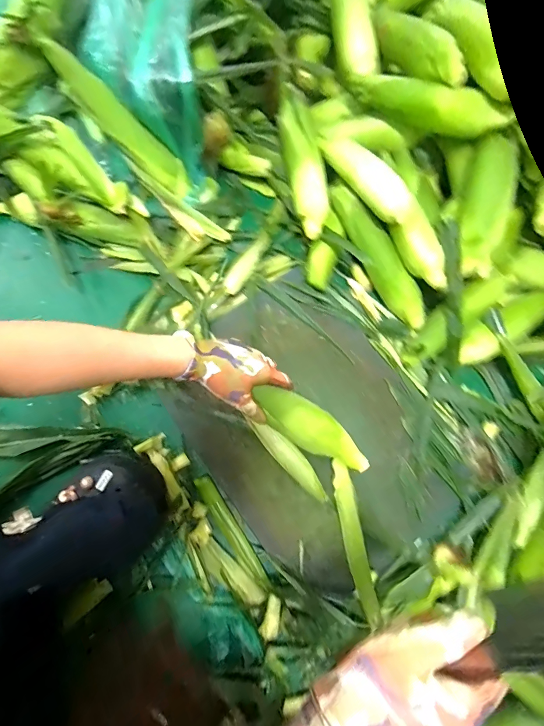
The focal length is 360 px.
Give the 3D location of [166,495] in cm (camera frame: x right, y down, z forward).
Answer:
(-14.6, 18.4, 49.9)

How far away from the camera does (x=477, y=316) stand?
0.55 metres

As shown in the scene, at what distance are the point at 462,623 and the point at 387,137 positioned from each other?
0.61 meters

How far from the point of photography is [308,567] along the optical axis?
0.49 m

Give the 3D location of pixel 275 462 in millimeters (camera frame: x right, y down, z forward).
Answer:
(5, 141, 511)

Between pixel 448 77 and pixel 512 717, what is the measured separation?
77.7 cm

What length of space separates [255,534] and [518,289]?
56.4cm

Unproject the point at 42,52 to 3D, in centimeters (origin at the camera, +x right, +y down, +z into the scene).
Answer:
(-30.9, -41.8, 48.5)

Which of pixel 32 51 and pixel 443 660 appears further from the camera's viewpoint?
pixel 32 51

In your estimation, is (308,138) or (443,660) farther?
(308,138)

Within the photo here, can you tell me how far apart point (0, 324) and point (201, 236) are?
0.33 metres

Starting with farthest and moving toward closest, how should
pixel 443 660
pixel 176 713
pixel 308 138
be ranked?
pixel 308 138 > pixel 176 713 > pixel 443 660

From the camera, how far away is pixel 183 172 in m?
0.59

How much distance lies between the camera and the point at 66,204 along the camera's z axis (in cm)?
53.3

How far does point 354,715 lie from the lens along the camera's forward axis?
0.24 metres

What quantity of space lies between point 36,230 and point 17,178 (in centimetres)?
7.5

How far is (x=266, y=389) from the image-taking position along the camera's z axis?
0.47 metres

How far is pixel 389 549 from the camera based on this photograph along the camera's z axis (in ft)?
1.61

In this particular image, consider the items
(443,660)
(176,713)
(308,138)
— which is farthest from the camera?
(308,138)

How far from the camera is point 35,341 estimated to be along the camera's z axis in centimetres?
31.9

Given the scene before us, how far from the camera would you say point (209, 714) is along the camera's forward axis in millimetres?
455

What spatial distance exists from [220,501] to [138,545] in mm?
123
